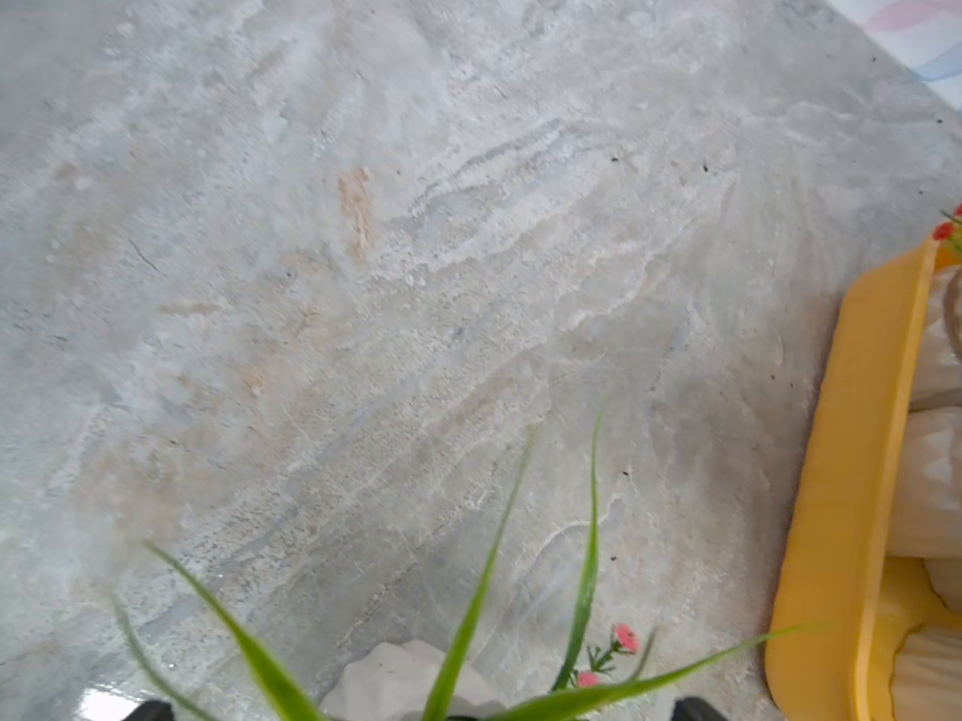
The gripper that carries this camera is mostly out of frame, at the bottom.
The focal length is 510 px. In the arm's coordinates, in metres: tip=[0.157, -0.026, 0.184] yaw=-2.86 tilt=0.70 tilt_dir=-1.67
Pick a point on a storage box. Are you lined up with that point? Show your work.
Storage box: pixel (829, 478)
Going straight down, the gripper lands at: (322, 597)
Error right in the picture ≈ 0.310 m
Error up in the picture ≈ 0.059 m
Picture right, in the arm's axes = (cos(yaw), sin(yaw)) = (cos(-2.86), sin(-2.86)) = (-0.961, -0.278)
Picture up, in the arm's axes = (-sin(yaw), cos(yaw)) = (0.278, -0.961)
Move = error right * picture right + error up * picture up = 0.310 * (-0.961, -0.278) + 0.059 * (0.278, -0.961) = (-0.282, -0.143) m
Goal = tip + move = (0.157, -0.026) + (-0.282, -0.143) = (-0.125, -0.169) m
Distance to move = sqrt((-0.282)^2 + (-0.143)^2) = 0.316 m
Lined up (within 0.02 m)? 0.316 >= 0.02, so no
